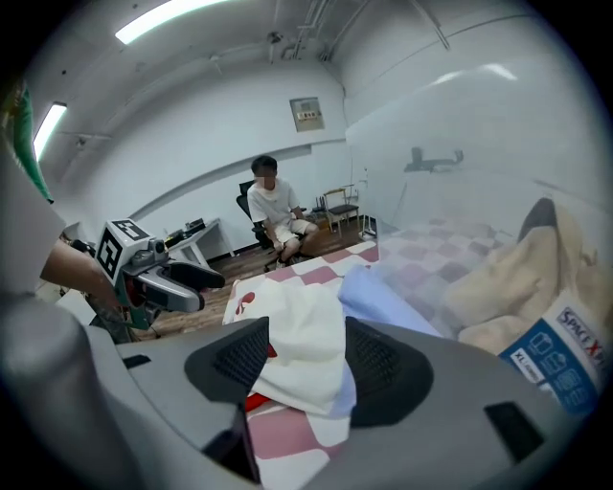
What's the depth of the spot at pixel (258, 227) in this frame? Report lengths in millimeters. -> 1527 mm.
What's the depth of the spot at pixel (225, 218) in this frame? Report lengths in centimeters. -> 220.3 cm.
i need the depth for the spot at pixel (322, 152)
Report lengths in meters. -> 2.046 m.
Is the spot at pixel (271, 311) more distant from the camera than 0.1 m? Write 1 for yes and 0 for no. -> 1
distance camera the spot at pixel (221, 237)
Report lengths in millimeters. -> 2307 mm.
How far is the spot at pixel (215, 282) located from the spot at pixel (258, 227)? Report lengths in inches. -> 54.7 in.
